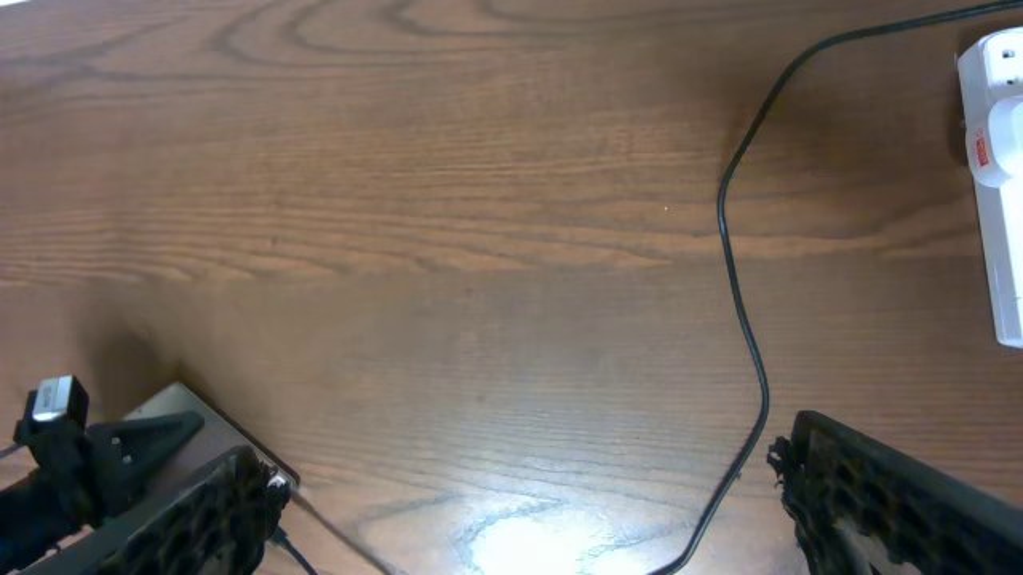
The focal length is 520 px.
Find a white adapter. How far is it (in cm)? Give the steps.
Position in the image: (993, 58)
Edge pixels: (990, 35), (990, 296)
Size in pixels = 296 - 35 = 261 px
Actual size: about 16.9 cm
Distance from the camera = focal length * actual size / size in pixels = 520 * 16.9 / 261 = 33.7 cm
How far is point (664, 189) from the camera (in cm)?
40.5
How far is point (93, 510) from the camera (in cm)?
38.6
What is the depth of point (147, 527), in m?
0.068
